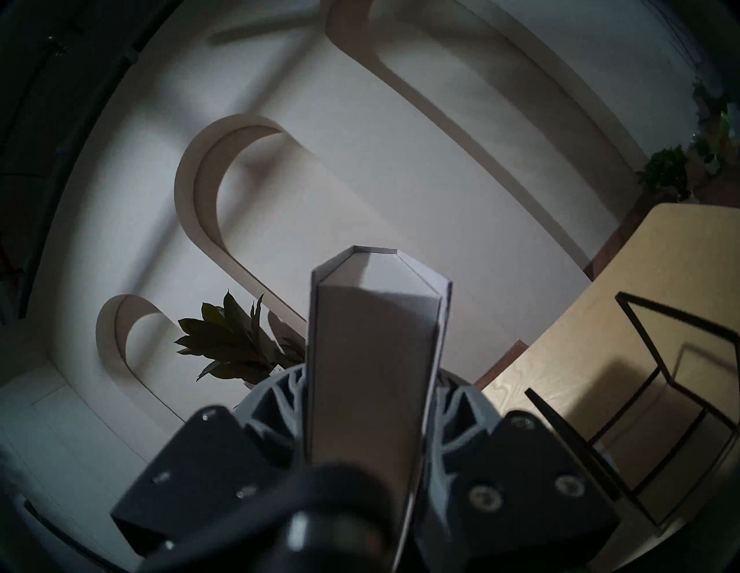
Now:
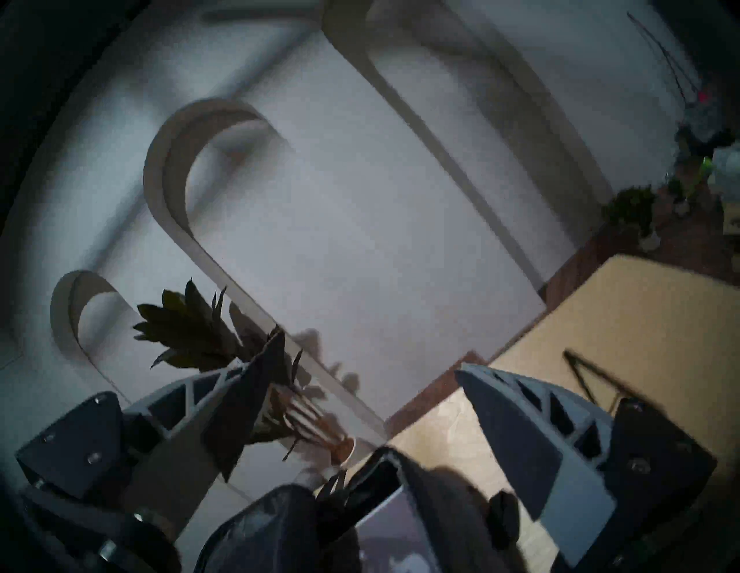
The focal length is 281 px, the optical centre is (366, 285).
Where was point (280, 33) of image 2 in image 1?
[286, 45]
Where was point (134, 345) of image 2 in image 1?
[179, 361]
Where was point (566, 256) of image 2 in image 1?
[609, 231]
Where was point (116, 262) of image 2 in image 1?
[156, 283]
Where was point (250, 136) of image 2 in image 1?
[272, 149]
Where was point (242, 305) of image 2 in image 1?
[279, 312]
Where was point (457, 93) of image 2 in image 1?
[470, 77]
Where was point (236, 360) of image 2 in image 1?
[278, 367]
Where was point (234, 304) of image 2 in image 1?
[272, 312]
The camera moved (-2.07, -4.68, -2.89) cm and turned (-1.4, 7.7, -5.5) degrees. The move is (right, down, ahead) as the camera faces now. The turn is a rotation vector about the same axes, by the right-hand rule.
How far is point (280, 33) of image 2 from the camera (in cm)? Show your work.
Match in image 1: (286, 45)
Lens distortion: too large to triangulate
Estimated depth ≈ 122.0 cm
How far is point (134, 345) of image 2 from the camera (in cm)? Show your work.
Match in image 1: (179, 361)
Lens distortion: too large to triangulate
Estimated depth ≈ 167.4 cm
